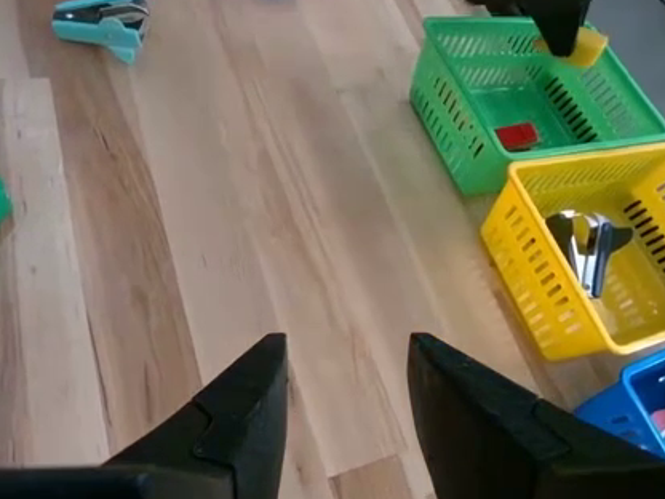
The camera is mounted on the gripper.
depth of the spot at 473,466
Answer in centimeters. Leave out the unit.
=> 7.4
Please report the distance between the lens and the spot at 317,351. Answer in centimeters. Leave out the unit.
=> 25.9
How far is the spot at 501,29 from where the picture was taken (centimeters)? Leave out the unit.
=> 36.3
From the camera, how far is the spot at 226,88 (centimeters)? Leave out the unit.
=> 32.7
Give me the range from the camera to the spot at 50,55. Answer in centimeters. Leave out the unit.
=> 29.6
nearer the camera? the spot at 563,328 or the spot at 617,37
=> spot at 563,328
